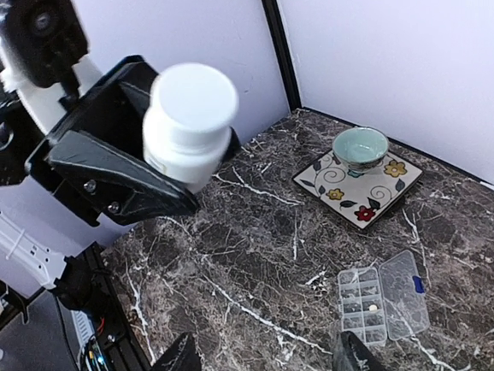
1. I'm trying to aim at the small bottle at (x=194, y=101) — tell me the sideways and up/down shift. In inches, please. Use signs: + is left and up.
(0.9, 3.0)
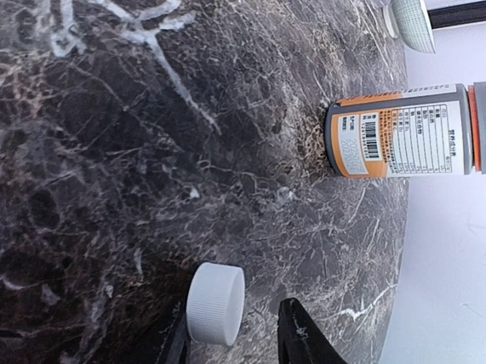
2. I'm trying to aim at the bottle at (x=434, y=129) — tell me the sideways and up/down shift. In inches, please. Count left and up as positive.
(-4.0, 2.0)
